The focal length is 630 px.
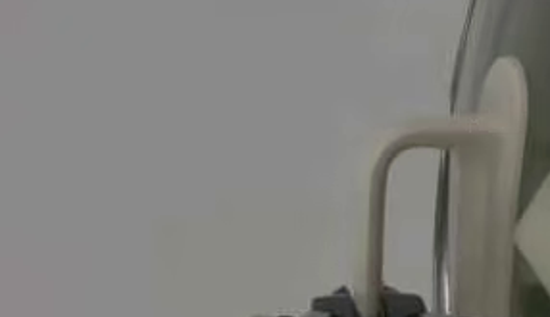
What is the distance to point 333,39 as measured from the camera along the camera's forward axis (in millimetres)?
461

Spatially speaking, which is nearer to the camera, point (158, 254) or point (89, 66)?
point (89, 66)

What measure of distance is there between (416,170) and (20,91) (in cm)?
30.2

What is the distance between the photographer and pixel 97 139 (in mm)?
487

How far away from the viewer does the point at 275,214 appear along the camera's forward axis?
1.647ft

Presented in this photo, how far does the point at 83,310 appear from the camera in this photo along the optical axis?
0.53m

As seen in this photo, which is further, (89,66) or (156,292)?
(156,292)

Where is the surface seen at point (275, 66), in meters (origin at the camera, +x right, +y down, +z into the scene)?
(0.002, -0.068, 0.468)

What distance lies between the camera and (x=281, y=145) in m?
0.49

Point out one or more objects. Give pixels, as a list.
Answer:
- clear cover (485, 200)

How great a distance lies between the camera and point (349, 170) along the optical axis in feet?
1.61

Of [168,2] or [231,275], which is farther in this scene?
[231,275]

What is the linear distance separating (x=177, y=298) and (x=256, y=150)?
0.457 ft

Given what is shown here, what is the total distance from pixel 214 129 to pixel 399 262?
0.18 m

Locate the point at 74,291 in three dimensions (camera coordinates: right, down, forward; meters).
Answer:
(-0.157, 0.105, 0.521)

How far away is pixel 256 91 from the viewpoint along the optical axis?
0.47m

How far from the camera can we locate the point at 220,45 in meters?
0.46

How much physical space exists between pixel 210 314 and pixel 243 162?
0.434 ft
